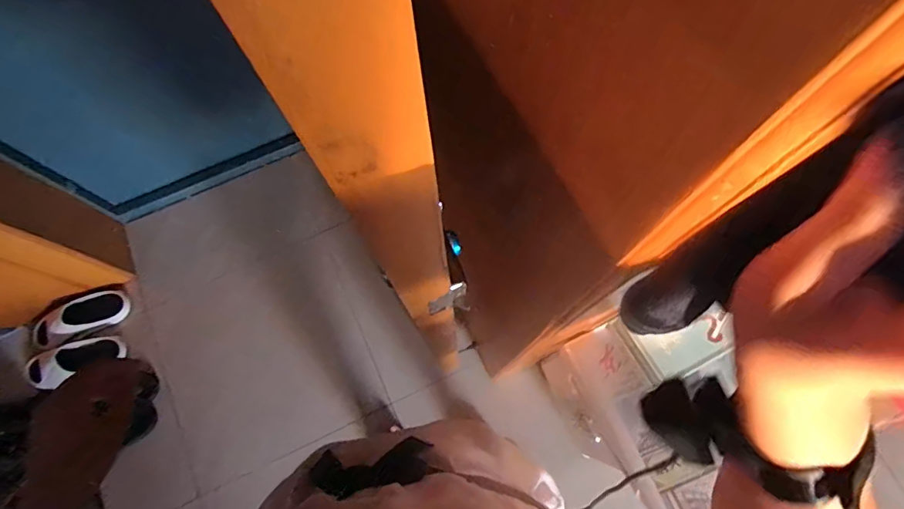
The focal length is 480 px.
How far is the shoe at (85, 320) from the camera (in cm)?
138.5
